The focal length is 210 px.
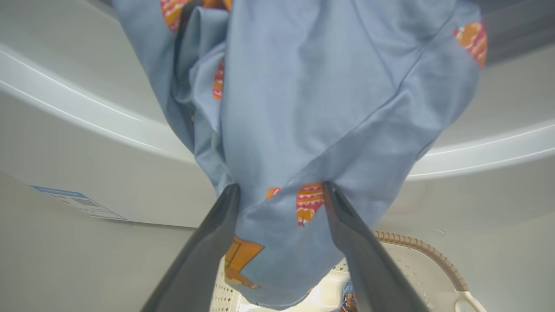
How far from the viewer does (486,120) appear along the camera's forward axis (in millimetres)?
150

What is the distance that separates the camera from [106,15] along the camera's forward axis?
10.2 centimetres

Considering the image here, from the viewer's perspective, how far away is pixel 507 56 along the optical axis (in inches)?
4.10

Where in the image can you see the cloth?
(324, 108)

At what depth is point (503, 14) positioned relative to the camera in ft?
0.29

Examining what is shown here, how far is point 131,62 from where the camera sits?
12.5 centimetres
